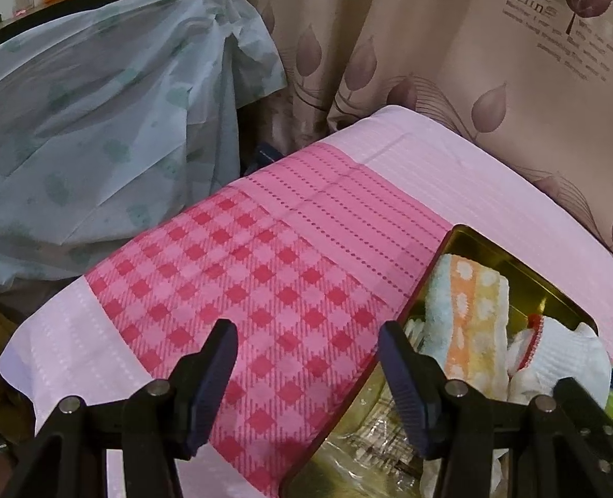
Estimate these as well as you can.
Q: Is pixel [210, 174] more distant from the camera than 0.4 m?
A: yes
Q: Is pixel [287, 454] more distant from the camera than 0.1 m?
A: yes
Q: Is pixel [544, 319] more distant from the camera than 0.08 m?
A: yes
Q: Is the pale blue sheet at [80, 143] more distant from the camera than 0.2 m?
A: yes
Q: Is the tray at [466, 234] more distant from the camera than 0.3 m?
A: no
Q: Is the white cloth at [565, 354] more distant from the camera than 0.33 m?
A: no
